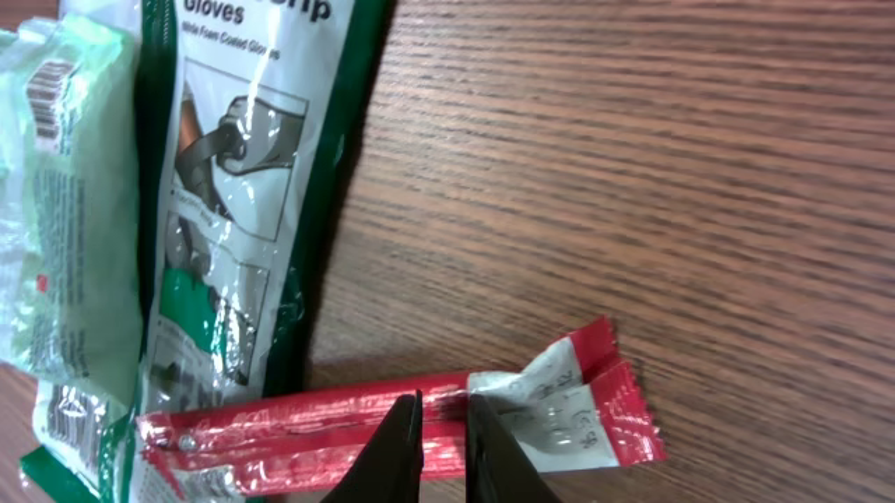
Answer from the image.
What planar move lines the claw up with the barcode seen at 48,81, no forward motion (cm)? Left: 11.9 cm, up: 6.1 cm
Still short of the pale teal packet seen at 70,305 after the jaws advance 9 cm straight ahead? No
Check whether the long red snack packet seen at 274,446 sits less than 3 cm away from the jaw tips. No
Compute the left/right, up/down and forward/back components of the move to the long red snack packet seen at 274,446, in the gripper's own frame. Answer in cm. Left: 4.9 cm, down: 3.5 cm, forward: 2.3 cm
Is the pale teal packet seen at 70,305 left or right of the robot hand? Left
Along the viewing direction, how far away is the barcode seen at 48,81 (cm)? 13.5 cm
